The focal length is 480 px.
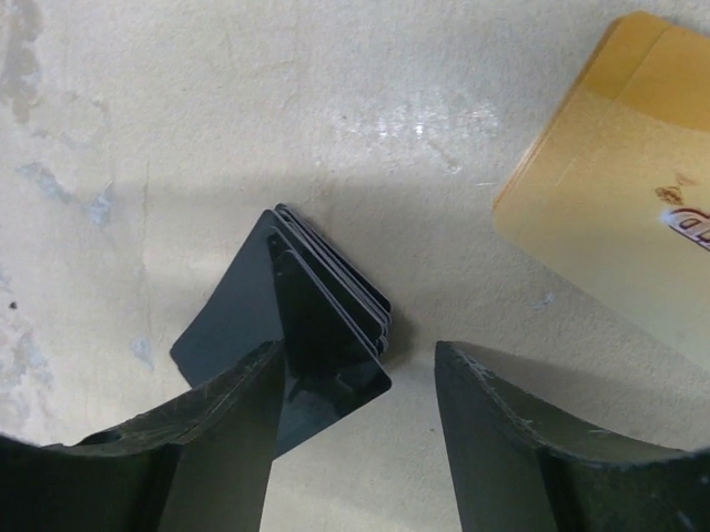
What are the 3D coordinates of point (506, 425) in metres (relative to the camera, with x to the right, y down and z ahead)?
(0.026, 0.027, 0.081)

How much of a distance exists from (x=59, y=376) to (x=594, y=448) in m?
0.30

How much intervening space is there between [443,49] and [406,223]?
49mm

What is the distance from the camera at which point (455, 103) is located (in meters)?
0.13

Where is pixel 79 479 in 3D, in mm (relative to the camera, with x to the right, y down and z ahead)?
(-26, 20, 45)

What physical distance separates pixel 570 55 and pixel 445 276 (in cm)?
6.6

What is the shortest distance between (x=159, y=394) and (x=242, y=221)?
0.374 ft

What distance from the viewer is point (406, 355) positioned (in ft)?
0.52

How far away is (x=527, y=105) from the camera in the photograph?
0.12 meters

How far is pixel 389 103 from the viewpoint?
138mm

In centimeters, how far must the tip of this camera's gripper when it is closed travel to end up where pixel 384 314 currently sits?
1.7

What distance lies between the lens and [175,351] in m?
0.19

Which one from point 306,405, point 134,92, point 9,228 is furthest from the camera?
point 9,228

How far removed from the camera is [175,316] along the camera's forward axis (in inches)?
8.41

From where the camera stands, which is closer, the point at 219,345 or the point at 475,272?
the point at 475,272

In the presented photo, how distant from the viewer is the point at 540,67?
0.382 feet

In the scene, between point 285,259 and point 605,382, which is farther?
point 285,259

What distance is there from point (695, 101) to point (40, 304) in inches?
12.05

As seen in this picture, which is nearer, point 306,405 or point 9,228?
point 306,405

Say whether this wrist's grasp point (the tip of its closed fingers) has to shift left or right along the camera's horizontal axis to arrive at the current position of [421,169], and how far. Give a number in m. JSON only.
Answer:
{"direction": "right", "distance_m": 0.018}

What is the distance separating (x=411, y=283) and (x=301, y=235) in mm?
38

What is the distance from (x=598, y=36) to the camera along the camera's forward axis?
0.11 metres

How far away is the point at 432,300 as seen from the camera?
149 millimetres

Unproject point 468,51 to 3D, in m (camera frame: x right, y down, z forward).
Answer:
(0.029, -0.055, 0.123)

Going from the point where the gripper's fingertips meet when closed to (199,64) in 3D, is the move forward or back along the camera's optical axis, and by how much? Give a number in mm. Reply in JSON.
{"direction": "forward", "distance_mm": 20}

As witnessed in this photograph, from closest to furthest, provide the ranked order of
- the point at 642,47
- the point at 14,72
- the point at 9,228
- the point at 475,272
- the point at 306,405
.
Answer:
the point at 642,47 < the point at 475,272 < the point at 306,405 < the point at 14,72 < the point at 9,228

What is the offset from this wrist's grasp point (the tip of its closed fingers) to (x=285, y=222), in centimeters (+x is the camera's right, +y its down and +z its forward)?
(-2.3, -4.2, 0.8)
